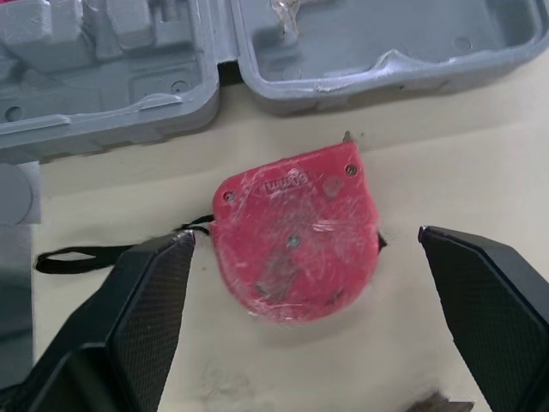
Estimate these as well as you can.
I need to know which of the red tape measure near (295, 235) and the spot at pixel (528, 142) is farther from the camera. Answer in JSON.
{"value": "spot at pixel (528, 142)"}
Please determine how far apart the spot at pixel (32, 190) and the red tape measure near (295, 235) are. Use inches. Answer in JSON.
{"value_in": 4.1}
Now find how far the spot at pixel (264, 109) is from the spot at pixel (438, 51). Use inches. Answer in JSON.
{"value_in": 3.0}
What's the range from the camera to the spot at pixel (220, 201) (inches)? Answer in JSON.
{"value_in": 4.7}
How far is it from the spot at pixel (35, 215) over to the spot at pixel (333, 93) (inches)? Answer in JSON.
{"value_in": 4.8}
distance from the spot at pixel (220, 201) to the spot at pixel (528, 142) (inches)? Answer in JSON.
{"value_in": 5.0}
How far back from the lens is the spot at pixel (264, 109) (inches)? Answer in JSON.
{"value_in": 5.3}
